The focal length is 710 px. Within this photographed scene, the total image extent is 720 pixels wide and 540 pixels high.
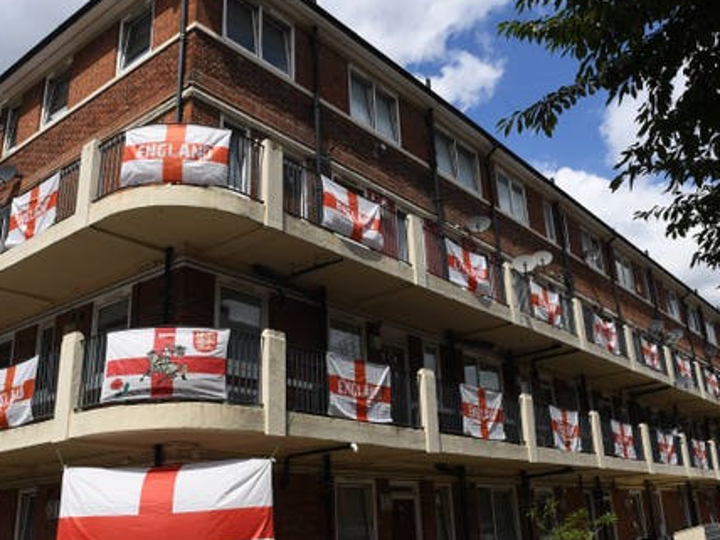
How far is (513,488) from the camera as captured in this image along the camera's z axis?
1931 centimetres

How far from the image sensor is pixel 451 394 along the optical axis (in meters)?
15.8

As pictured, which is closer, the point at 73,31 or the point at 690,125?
the point at 690,125

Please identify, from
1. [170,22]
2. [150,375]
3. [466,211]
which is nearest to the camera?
[150,375]

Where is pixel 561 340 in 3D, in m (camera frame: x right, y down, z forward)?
(5.36, 1.88, 19.11)

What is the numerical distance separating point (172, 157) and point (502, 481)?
12.7 m

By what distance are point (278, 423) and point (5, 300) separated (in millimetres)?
7291

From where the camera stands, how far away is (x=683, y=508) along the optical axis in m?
30.9

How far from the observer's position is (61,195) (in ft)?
41.2

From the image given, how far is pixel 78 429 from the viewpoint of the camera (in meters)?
10.2

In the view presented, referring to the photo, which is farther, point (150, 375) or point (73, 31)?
point (73, 31)

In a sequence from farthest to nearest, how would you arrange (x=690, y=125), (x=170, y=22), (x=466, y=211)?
(x=466, y=211) > (x=170, y=22) > (x=690, y=125)

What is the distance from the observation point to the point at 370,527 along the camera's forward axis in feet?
47.8

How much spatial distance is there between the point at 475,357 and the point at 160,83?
33.6 ft

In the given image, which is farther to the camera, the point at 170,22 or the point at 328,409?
the point at 170,22

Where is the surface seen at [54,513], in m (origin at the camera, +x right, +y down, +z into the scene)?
(-5.76, 4.59, 13.52)

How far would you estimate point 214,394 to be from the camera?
999 centimetres

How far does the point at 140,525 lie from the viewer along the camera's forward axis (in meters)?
9.34

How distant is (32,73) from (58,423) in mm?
10320

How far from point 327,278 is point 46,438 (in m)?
5.51

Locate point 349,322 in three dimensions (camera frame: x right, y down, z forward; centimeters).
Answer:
(-23, 109, 1498)

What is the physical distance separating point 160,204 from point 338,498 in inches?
278

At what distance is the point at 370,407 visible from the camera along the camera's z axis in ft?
40.1
